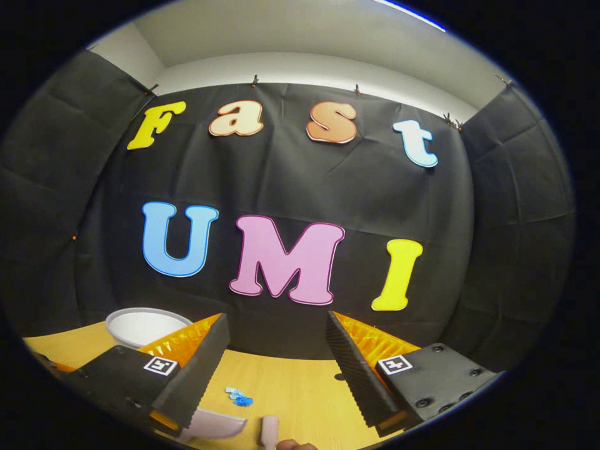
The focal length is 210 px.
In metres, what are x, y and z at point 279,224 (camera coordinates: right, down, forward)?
(-0.061, -0.003, 0.602)

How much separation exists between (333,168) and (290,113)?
31.0cm

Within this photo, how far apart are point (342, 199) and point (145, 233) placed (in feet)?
2.327

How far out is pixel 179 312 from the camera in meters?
0.567

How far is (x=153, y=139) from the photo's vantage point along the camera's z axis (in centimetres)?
59.5

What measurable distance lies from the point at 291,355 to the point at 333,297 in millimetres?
310

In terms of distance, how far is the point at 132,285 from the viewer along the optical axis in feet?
1.828

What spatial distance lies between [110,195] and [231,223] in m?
0.612

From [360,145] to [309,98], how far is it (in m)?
0.320

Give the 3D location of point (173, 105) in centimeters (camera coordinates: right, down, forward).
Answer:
(-55.7, -64.2, 62.0)

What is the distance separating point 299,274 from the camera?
1.937 ft

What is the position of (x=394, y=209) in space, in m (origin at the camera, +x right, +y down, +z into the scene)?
(0.325, -0.060, 0.627)

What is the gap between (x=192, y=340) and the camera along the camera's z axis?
8.4 cm

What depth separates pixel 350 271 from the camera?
0.600 m

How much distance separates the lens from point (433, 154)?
65.5cm

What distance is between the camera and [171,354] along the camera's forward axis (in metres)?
0.065

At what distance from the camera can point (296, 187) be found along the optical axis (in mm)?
616

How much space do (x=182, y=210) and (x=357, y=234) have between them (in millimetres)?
582
